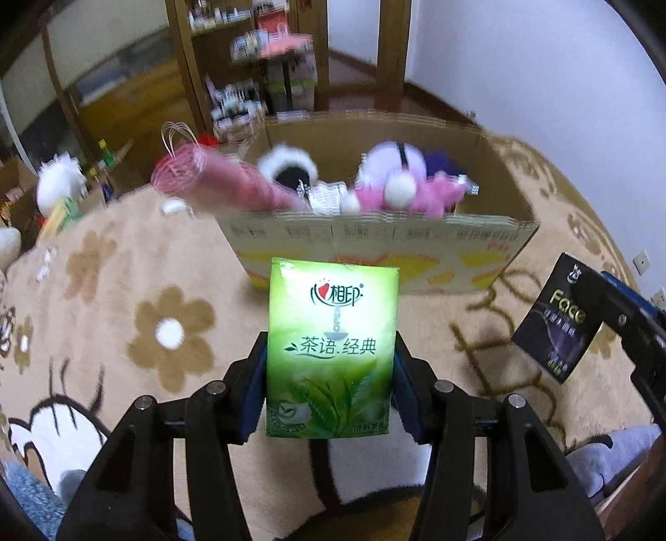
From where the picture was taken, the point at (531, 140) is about 89.4 centimeters away.
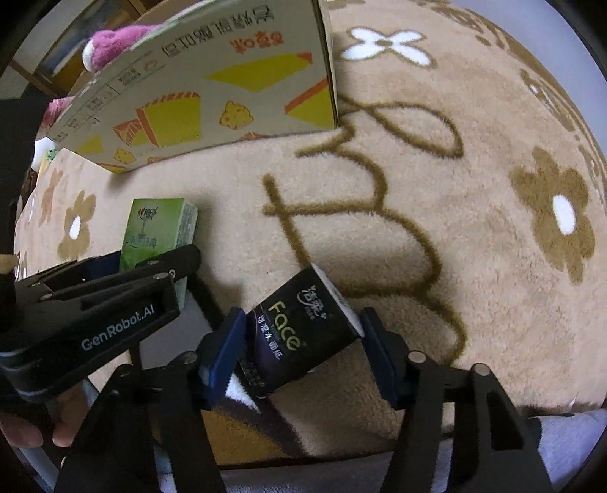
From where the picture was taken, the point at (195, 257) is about 14.1 centimeters away.
